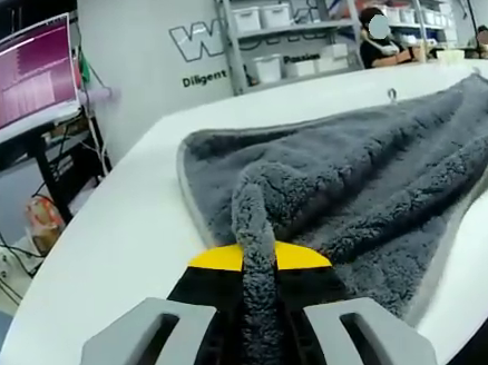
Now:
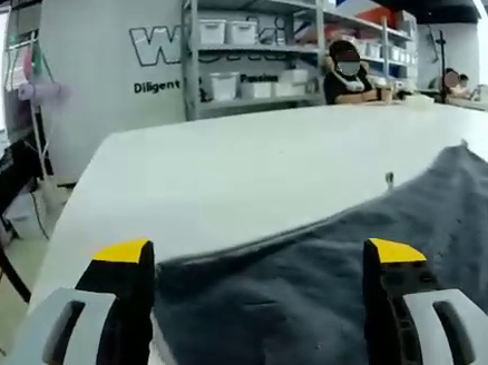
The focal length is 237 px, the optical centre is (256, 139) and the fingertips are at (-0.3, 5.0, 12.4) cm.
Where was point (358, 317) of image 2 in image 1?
[334, 160]
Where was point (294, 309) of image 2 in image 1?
[284, 156]
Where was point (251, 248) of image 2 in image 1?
[261, 131]
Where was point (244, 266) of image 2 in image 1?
[254, 143]
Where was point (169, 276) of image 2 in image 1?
[198, 141]
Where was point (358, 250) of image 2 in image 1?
[348, 129]
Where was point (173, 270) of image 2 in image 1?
[201, 137]
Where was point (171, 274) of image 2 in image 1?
[199, 139]
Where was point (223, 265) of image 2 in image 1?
[238, 139]
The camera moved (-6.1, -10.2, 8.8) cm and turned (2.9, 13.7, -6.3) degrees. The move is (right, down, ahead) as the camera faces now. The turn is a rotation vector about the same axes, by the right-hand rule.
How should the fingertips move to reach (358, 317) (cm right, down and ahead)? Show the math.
Match in image 1: (334, 160)
Lens distortion: too large to triangulate
Depth: about 13.0 cm
Right of the camera: about 7.8 cm
Down from the camera: about 13.6 cm
From the fingertips = (right, down, depth) - fingertips = (7.8, 13.6, 13.0) - (-0.3, 5.0, 12.4) = (8.1, 8.6, 0.6) cm
Between the fingers? no
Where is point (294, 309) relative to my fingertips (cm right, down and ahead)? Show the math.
Match in image 1: (284, 156)
Lens distortion: too large to triangulate
Depth: about 14.1 cm
Right of the camera: about 2.8 cm
Down from the camera: about 12.7 cm
From the fingertips = (right, down, depth) - fingertips = (2.8, 12.7, 14.1) - (-0.3, 5.0, 12.4) = (3.1, 7.7, 1.7) cm
Between the fingers? no
